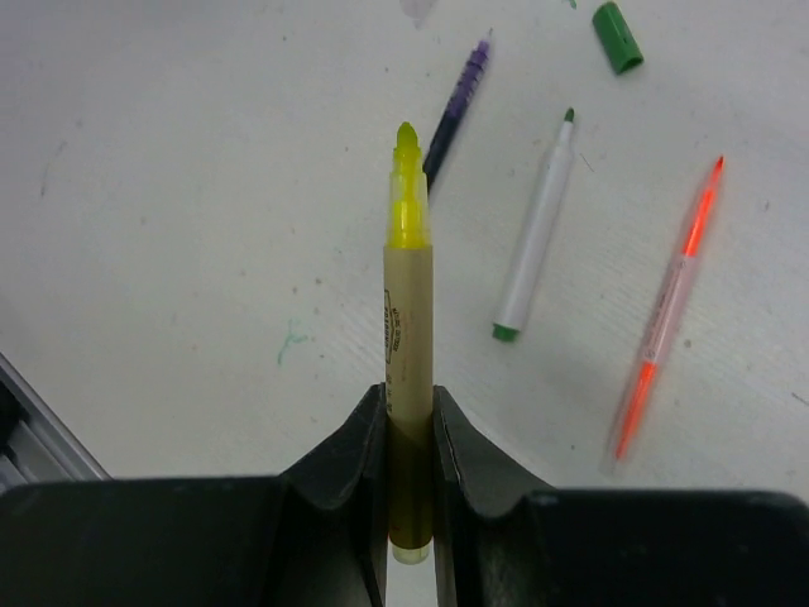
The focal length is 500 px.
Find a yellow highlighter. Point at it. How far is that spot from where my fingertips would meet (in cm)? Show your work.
Where the fingertips would meet: at (410, 371), depth: about 14.9 cm
Yellow highlighter: at (408, 249), depth: about 10.9 cm
Ahead = object depth - fingertip depth = 10.9 - 14.9 = -4.0 cm
Right of the fingertips: about 0.0 cm
Down from the fingertips: about -3.1 cm
Distance = sqrt(ahead^2 + right^2 + down^2) = sqrt((-4.0)^2 + 0.0^2 + (-3.1)^2) = 5.1 cm
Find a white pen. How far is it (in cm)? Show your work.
Pixel: (526, 262)
Opposite edges: (503, 341), (573, 110)
Span in the image = sqrt((573 - 503)^2 + (341 - 110)^2) = 241 px
Physical span: about 11.2 cm
Distance = focal length * physical span / span in the image = 500 * 11.2 / 241 = 23.2 cm
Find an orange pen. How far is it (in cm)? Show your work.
Pixel: (670, 309)
Opposite edges: (618, 459), (721, 157)
Span in the image = sqrt((721 - 618)^2 + (459 - 157)^2) = 319 px
Physical span: about 13.8 cm
Distance = focal length * physical span / span in the image = 500 * 13.8 / 319 = 21.6 cm
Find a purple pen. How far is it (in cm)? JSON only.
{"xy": [475, 63], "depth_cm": 24.3}
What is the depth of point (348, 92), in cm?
27.2
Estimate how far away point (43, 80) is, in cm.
35.0
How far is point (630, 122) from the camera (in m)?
0.23
